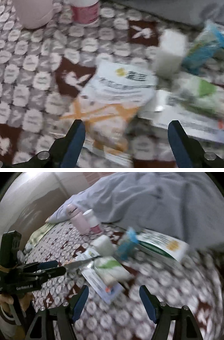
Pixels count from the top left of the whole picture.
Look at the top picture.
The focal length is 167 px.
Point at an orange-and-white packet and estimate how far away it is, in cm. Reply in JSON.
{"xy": [112, 104], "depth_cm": 18.2}
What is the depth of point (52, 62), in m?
0.203
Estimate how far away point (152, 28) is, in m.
0.274
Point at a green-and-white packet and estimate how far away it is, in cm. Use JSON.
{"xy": [199, 96], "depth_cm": 17.8}
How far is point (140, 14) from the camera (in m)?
0.287
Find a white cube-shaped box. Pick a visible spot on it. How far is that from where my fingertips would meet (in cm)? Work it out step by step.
Where the fingertips would meet: pixel (125, 127), depth ≈ 13.1 cm
White cube-shaped box: pixel (170, 54), depth ≈ 17.6 cm
Forward = object depth - fingertip depth = 17.6 - 13.1 = 4.5 cm
Right of the fingertips ≈ 4.9 cm
Down from the fingertips ≈ -6.7 cm
Straight-line distance = √(forward² + right² + down²) = √(4.5² + 4.9² + (-6.7)²) = 9.4 cm
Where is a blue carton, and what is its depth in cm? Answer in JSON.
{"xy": [204, 48], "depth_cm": 20.9}
